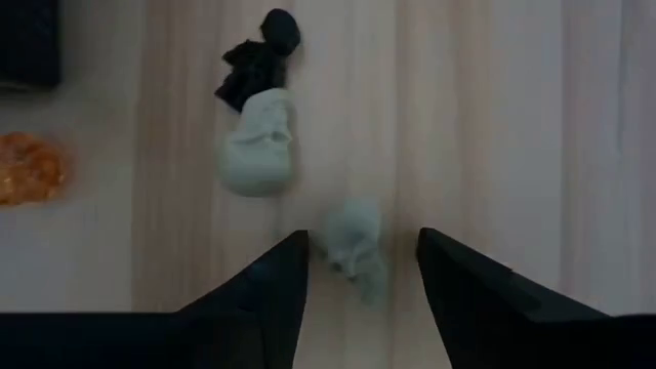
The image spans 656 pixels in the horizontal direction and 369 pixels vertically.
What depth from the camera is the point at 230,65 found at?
0.11 m

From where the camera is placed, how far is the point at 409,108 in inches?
4.49

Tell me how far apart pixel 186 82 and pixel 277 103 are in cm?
3.3

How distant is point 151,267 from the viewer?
0.11m

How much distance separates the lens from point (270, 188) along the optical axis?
4.43 inches

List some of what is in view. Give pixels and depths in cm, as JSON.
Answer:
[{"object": "black spider", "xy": [261, 55], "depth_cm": 10.5}]

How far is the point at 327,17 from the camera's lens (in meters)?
0.12

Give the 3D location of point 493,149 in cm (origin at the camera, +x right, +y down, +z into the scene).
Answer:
(5.5, -1.3, 11.3)

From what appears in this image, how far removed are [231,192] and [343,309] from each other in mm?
55

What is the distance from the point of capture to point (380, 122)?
0.11 metres

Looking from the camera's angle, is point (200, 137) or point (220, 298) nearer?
point (220, 298)

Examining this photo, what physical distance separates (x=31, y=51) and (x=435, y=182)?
0.13 meters

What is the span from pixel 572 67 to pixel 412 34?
56 millimetres

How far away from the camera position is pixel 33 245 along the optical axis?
11.3 cm

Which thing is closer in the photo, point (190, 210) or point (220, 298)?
point (220, 298)

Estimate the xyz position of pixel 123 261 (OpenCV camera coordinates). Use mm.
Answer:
(-70, 26, 113)

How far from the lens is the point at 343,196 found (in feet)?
0.37
